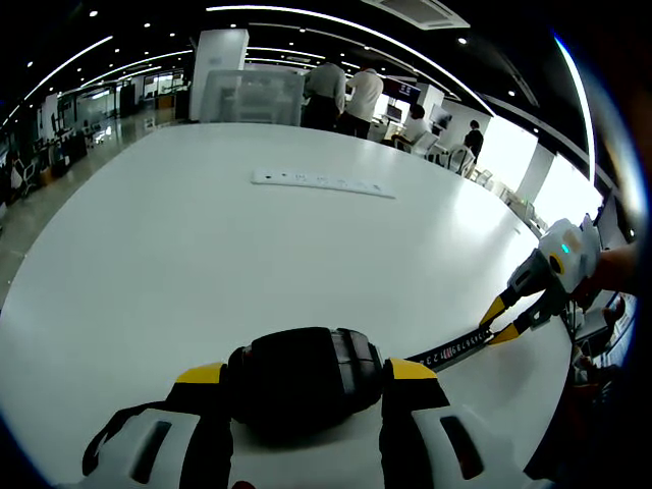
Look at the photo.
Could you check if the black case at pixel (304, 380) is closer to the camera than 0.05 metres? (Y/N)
N
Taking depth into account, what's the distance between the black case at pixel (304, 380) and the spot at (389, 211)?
~0.346 metres
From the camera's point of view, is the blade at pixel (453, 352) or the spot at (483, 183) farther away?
the spot at (483, 183)
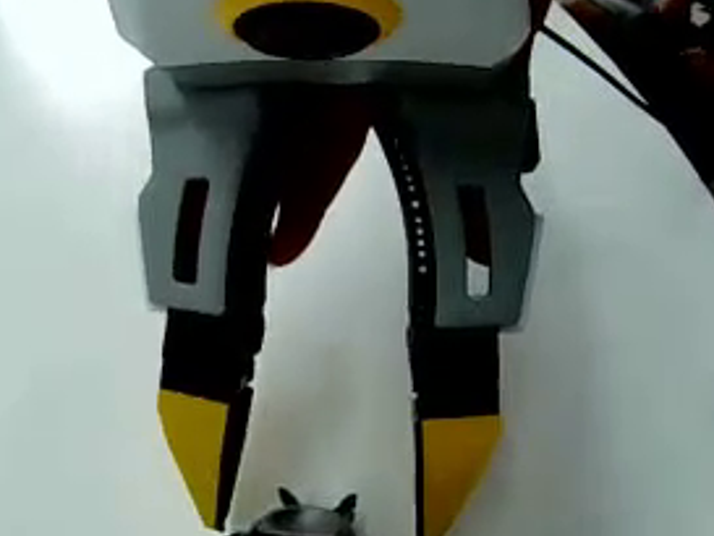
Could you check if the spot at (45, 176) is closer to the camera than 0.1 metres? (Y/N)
N
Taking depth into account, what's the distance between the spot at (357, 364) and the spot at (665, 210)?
~0.222 metres
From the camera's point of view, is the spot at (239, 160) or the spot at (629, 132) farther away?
the spot at (629, 132)
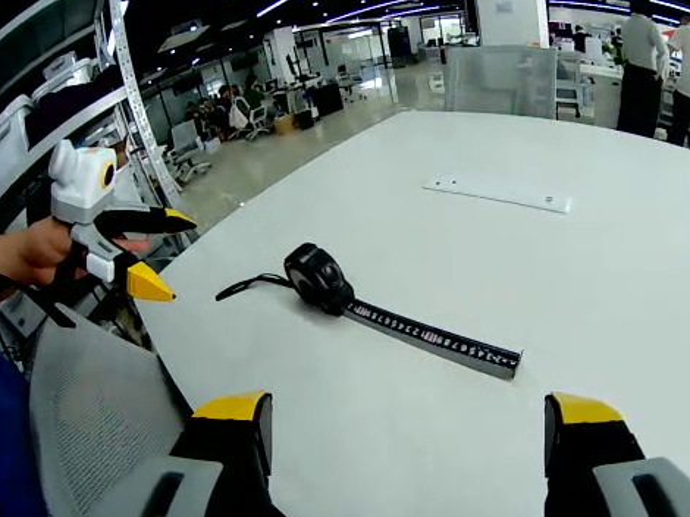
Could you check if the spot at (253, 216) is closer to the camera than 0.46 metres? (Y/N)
N
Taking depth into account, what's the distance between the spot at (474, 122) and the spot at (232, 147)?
~4.844 metres
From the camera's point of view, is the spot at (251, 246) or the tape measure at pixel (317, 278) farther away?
the spot at (251, 246)
